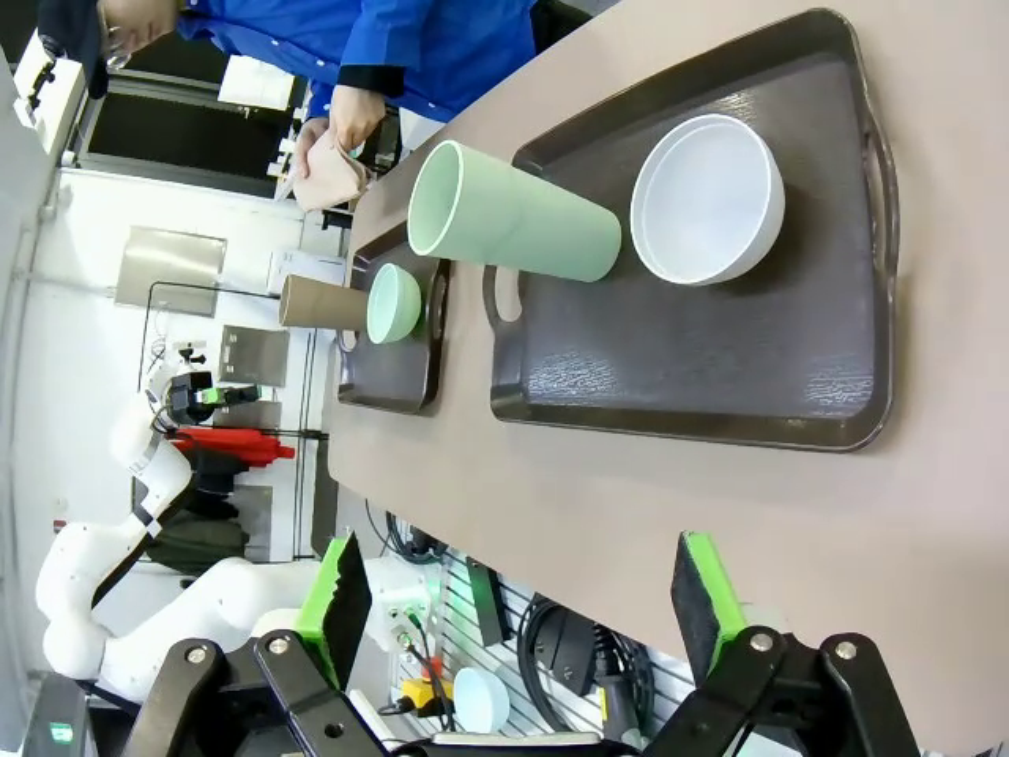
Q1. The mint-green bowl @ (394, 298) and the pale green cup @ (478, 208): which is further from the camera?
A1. the mint-green bowl

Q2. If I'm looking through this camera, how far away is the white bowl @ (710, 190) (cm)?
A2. 37.1 cm

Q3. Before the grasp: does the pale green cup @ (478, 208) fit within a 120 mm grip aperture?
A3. yes

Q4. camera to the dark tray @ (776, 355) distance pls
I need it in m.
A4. 0.336 m

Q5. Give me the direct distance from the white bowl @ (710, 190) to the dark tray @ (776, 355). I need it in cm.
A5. 12.8 cm

